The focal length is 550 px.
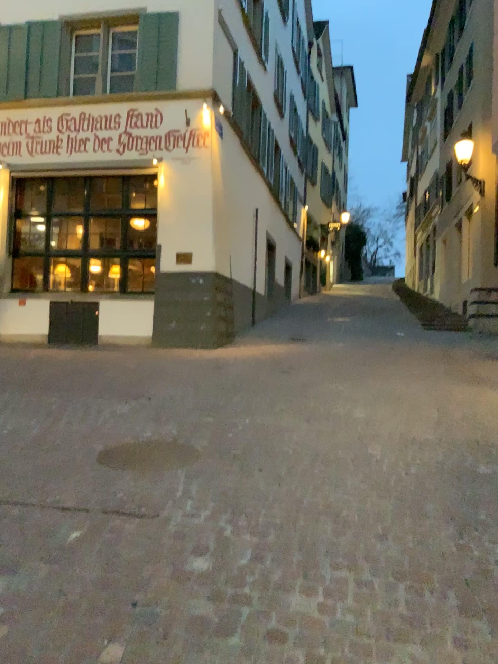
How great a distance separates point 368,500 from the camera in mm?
3189

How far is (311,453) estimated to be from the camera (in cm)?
403

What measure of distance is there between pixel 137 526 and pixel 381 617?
125cm

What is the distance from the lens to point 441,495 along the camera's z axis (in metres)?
3.33

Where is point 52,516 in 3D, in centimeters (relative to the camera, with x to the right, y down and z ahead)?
(-101, 98, 283)

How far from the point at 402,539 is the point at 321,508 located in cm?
49

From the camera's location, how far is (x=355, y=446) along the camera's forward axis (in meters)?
4.30

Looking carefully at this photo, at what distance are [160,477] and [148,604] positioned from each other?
134 cm

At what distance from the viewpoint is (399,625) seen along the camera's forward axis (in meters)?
2.06

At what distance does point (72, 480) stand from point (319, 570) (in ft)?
5.53

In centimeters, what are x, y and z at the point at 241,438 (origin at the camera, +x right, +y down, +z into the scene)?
(-5, 89, 432)

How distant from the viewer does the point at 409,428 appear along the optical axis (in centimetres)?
496

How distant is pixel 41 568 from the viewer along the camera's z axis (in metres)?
2.35

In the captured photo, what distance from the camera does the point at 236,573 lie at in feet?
7.73

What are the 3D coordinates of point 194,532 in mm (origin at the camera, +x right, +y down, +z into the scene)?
(-264, 1022, 2723)

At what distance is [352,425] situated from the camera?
192 inches
